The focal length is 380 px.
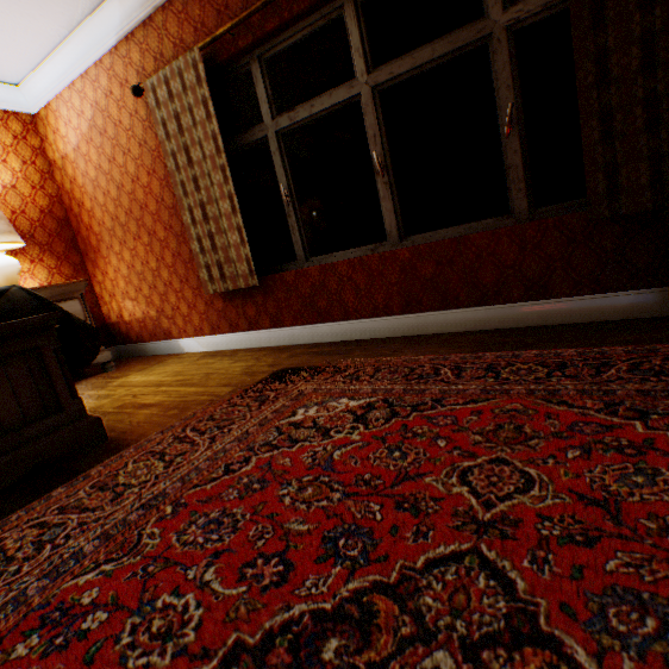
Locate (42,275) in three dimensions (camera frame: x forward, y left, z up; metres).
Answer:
(4.44, 3.29, 0.67)

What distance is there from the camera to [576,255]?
2158mm

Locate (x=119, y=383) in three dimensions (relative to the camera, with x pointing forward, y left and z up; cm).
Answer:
(355, 193, -44)

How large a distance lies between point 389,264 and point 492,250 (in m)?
0.72

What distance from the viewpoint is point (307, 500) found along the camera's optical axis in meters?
1.20

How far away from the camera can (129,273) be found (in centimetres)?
444

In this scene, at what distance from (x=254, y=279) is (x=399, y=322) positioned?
1346mm

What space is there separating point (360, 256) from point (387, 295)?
0.39 metres

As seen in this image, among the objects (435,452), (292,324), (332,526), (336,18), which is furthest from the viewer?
(292,324)

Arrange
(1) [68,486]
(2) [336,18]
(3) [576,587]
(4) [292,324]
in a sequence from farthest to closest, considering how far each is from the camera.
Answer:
(4) [292,324] → (2) [336,18] → (1) [68,486] → (3) [576,587]

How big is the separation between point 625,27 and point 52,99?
521 centimetres

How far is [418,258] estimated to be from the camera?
266 cm

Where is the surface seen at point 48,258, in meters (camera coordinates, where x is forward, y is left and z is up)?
(4.50, 3.27, 0.87)

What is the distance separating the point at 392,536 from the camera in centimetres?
95

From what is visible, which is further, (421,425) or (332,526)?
(421,425)

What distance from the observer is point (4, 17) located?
3.25 meters

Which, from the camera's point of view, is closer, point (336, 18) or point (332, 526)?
point (332, 526)

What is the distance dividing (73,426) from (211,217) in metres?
2.05

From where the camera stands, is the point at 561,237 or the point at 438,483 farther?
the point at 561,237

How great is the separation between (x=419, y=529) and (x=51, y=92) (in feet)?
17.9

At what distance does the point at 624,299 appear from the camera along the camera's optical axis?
6.88ft

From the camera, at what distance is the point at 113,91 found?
3.70 meters

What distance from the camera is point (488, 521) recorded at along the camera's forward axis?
2.95 feet
